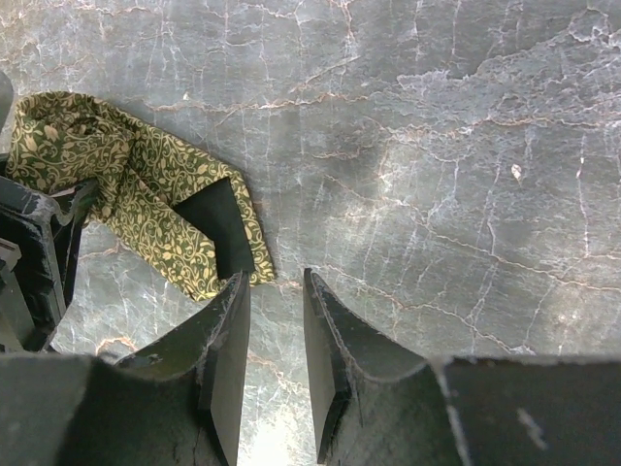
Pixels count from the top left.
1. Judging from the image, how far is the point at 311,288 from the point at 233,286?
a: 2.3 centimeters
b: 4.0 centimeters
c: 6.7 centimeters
a
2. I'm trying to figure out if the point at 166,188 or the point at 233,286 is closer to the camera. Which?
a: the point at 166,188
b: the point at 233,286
b
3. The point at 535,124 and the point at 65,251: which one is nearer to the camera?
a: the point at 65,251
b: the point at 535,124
b
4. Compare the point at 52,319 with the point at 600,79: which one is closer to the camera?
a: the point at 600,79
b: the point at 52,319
a
